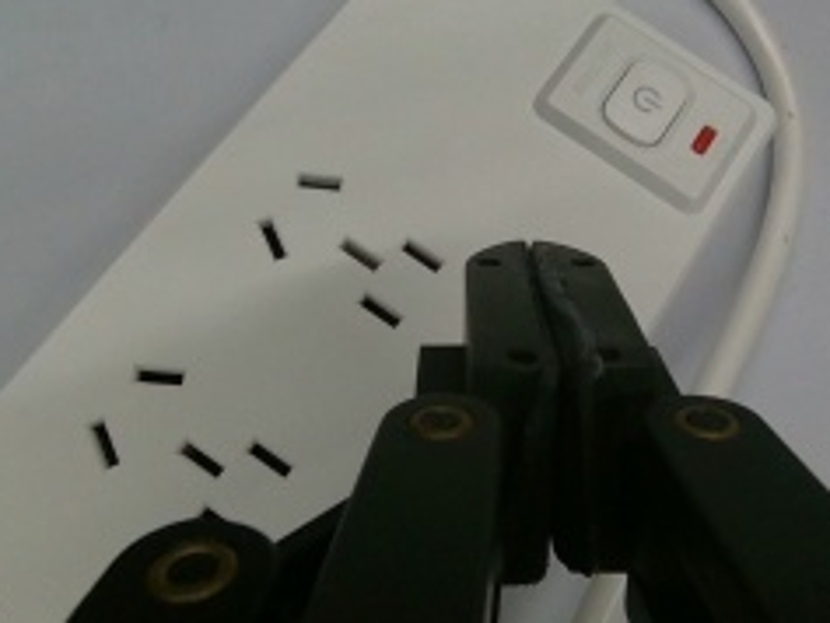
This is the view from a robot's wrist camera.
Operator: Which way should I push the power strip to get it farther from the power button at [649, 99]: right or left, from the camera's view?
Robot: Left
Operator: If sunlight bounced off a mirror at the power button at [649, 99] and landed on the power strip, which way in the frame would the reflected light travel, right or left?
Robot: Left
